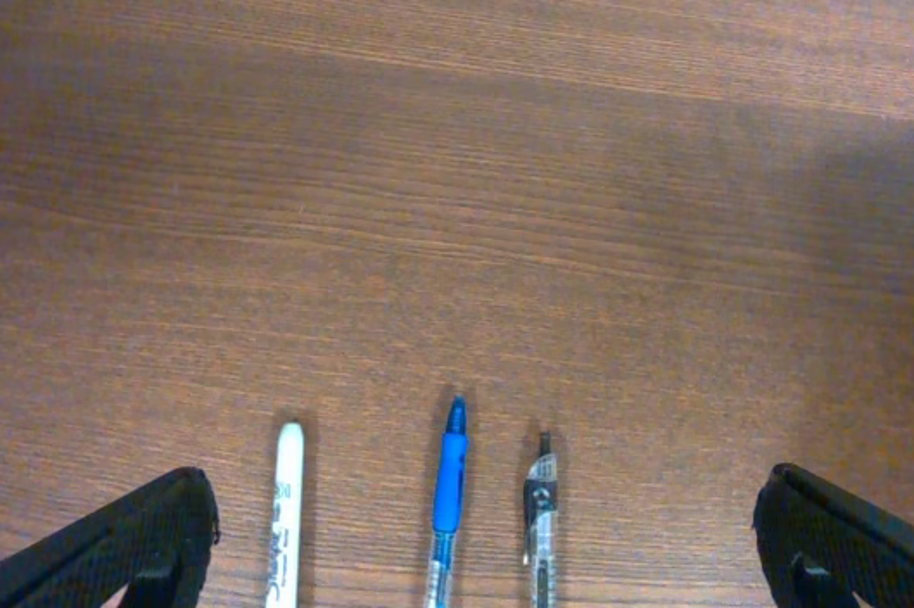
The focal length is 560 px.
**Which of the white marker near (292, 444) or the blue pen near (453, 443) could be slid left, as the camera sees it, without getting any closer to the other?**
The white marker

**If a vertical crop line were drawn between the blue pen near (453, 443) and the white marker near (292, 444), which side, right or left, should you keep to retain the blue pen near (453, 443)?**
Right

